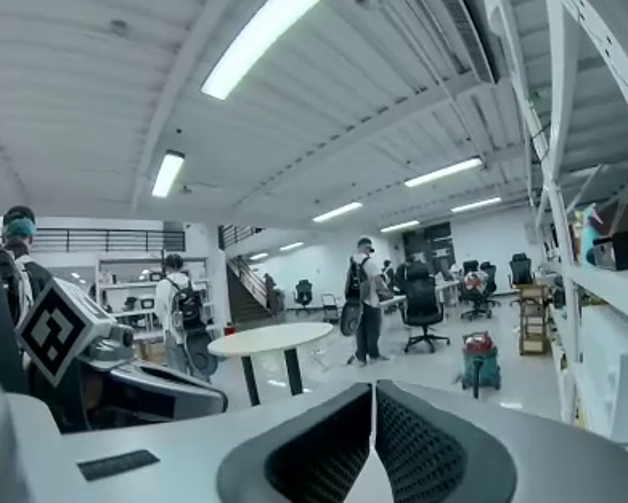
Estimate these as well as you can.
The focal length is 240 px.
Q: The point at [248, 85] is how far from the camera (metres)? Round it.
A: Approx. 2.06 metres.
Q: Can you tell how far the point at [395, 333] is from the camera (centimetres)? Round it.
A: Approx. 421 centimetres.
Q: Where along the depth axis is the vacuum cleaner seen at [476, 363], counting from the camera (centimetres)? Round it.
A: Approx. 159 centimetres.
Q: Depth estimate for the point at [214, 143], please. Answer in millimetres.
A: Approx. 2896 millimetres.
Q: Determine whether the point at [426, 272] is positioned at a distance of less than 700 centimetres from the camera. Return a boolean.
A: True
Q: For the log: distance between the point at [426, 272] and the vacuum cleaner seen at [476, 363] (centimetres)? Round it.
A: Approx. 206 centimetres.
